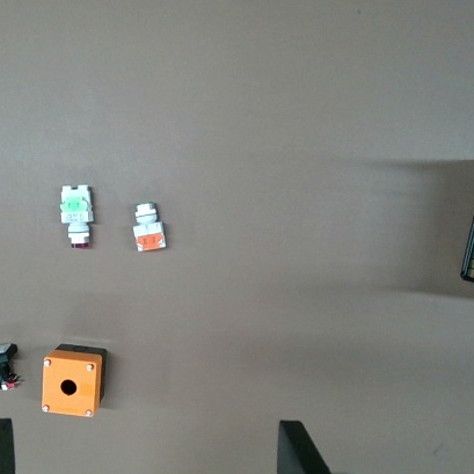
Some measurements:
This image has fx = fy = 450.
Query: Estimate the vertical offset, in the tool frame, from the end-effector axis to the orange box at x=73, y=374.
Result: 10.5 cm down.
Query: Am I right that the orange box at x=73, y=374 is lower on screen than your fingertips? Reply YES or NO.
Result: NO.
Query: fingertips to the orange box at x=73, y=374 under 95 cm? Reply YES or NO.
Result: YES.
